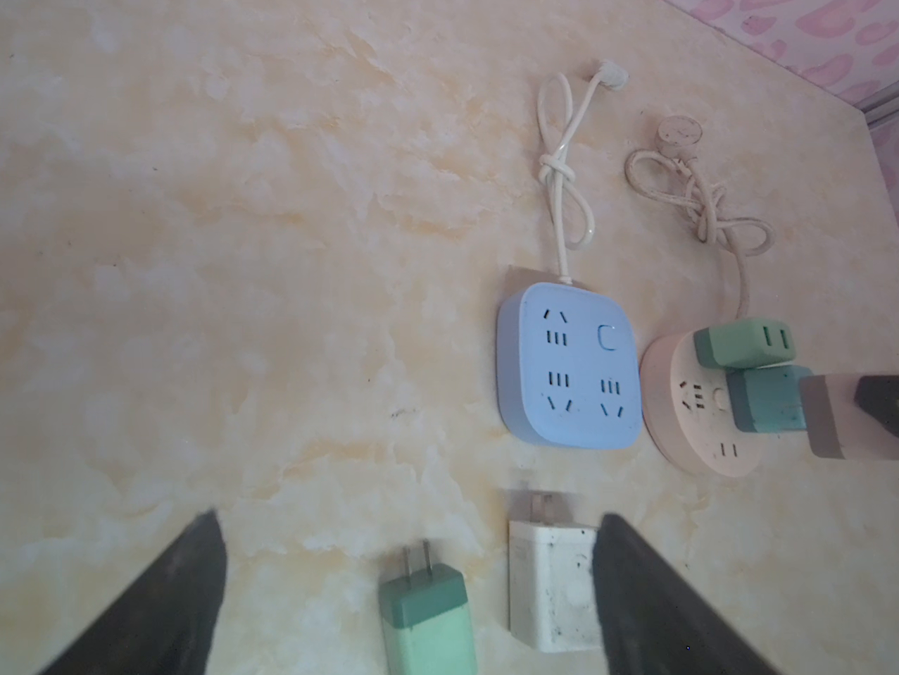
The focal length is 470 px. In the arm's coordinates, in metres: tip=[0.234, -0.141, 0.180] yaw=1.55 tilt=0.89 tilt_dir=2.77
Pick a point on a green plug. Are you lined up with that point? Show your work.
Green plug: pixel (424, 599)
Going straight down, the gripper lands at: (266, 495)
Error right in the image: about 0.077 m
Error up in the image: about -0.045 m
Image right, in the arm's axes = (cos(yaw), sin(yaw)) = (cos(1.55), sin(1.55)) = (0.021, 1.000)
Image up, in the arm's axes = (-sin(yaw), cos(yaw)) = (-1.000, 0.021)
Move = error right * image right + error up * image up = 0.077 * (0.021, 1.000) + (-0.045) * (-1.000, 0.021) = (0.047, 0.076) m
Target = tip + move = (0.234, -0.141) + (0.047, 0.076) = (0.281, -0.065) m
Length of the move = sqrt(0.047^2 + 0.076^2) = 0.089 m
Lined up (within 0.02 m)? 0.089 >= 0.02, so no
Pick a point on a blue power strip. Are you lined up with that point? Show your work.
Blue power strip: pixel (570, 400)
Going straight down, the gripper lands at: (266, 495)
Error right in the image: about 0.177 m
Error up in the image: about 0.049 m
Image right, in the arm's axes = (cos(yaw), sin(yaw)) = (cos(1.55), sin(1.55)) = (0.021, 1.000)
Image up, in the arm's axes = (-sin(yaw), cos(yaw)) = (-1.000, 0.021)
Move = error right * image right + error up * image up = 0.177 * (0.021, 1.000) + 0.049 * (-1.000, 0.021) = (-0.045, 0.178) m
Target = tip + move = (0.234, -0.141) + (-0.045, 0.178) = (0.189, 0.037) m
Length of the move = sqrt((-0.045)^2 + 0.178^2) = 0.184 m
Lined up (within 0.02 m)? 0.184 >= 0.02, so no
